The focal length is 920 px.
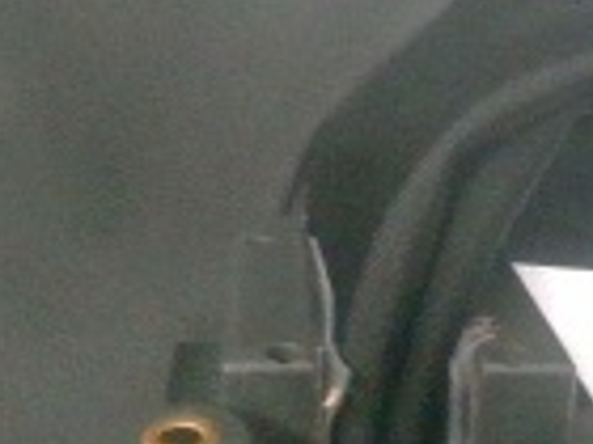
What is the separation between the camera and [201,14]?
0.140 metres

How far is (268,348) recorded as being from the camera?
76 mm

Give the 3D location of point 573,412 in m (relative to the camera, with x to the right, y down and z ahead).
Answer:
(0.022, 0.015, 0.074)

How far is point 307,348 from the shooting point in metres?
0.075

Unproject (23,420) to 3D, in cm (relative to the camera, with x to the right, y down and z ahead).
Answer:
(-4.3, 3.1, 14.2)

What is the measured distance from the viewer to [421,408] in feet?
0.277

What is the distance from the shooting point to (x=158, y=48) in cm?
14.4

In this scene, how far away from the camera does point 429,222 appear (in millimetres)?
90

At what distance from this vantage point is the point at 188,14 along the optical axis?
0.141 m

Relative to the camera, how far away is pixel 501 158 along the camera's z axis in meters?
0.093

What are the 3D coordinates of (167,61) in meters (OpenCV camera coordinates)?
(-0.020, -0.025, 0.143)

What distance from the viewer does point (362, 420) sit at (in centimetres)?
8.3

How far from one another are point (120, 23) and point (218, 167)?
0.032 meters

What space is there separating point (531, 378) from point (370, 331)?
1.7 centimetres
